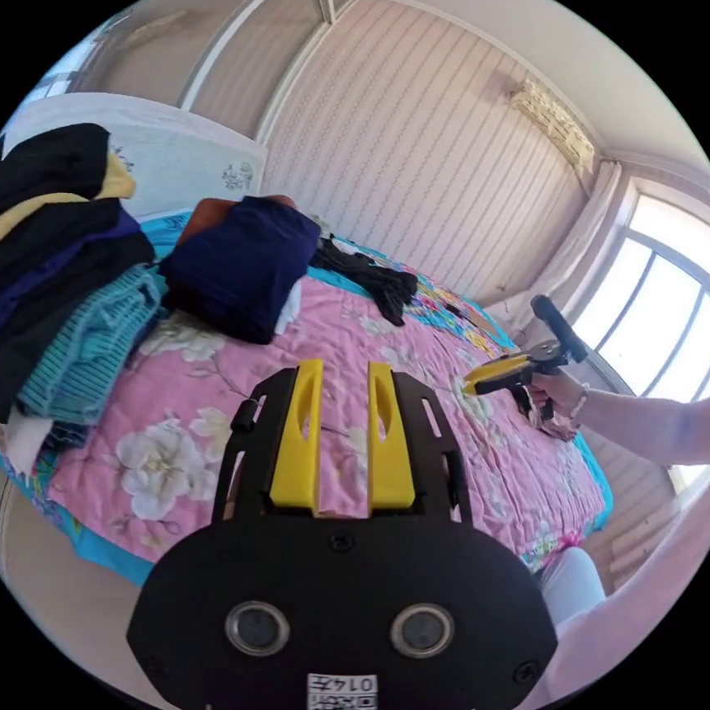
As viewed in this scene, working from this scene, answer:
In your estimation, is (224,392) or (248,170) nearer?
(224,392)

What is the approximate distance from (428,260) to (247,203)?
1.89m

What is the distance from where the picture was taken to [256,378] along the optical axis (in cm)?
37.1

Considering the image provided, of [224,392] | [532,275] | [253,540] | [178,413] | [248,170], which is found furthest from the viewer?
[532,275]

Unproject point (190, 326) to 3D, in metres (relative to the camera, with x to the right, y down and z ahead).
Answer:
(-0.321, -0.058, 0.386)

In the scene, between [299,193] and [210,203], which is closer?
[210,203]

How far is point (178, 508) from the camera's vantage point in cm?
17.9

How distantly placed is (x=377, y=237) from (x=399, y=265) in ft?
1.11

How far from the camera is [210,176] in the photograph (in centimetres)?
88.0

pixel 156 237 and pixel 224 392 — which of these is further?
pixel 156 237

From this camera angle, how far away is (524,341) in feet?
6.86

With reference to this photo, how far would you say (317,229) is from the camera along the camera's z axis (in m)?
0.49

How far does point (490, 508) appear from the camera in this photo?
0.36 m

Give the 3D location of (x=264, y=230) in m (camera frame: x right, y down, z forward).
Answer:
(-0.181, -0.251, 0.408)

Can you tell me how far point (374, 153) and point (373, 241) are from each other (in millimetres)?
757

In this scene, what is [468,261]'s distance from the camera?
1.99m

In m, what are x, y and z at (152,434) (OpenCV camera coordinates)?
(-0.256, 0.099, 0.214)

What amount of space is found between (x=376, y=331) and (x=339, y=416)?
38.0 centimetres

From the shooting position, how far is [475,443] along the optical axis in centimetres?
50.8

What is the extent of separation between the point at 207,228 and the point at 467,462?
0.78 meters

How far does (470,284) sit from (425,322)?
149.4 centimetres

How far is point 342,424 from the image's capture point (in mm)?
381

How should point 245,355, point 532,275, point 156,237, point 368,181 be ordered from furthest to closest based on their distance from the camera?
point 532,275
point 368,181
point 156,237
point 245,355
